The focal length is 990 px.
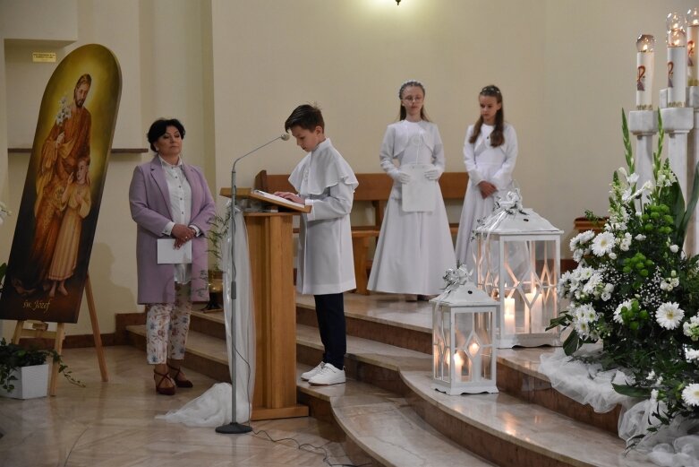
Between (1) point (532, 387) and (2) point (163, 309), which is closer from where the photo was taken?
(1) point (532, 387)

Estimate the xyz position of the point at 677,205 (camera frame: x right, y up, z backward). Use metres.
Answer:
(1.26, 0.11, -3.81)

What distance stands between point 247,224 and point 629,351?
220 cm

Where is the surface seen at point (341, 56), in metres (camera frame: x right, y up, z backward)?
(-0.07, 1.51, -8.45)

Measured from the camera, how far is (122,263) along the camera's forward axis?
791 centimetres

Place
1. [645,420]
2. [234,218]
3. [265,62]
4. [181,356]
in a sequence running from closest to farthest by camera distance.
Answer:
[645,420], [234,218], [181,356], [265,62]

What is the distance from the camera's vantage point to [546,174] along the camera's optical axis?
9.00 meters

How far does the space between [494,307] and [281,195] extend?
1357 millimetres

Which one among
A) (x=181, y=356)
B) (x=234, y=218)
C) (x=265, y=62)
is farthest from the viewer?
(x=265, y=62)

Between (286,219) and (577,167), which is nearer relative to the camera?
(286,219)

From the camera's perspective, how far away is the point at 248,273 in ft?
16.7

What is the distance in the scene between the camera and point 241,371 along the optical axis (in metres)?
5.07

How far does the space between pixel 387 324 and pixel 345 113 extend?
3027mm

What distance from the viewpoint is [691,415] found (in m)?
3.20

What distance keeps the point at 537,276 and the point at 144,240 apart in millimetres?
2390

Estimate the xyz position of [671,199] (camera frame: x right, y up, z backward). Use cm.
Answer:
(124, 13, -381)

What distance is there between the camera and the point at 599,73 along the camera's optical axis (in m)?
8.96

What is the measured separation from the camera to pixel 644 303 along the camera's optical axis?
3.63 meters

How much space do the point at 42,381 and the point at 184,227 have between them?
127 centimetres

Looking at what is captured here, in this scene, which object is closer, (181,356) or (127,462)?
(127,462)

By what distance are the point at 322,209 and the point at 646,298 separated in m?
2.01

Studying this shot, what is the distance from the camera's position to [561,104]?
898cm

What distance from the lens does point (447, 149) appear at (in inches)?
346
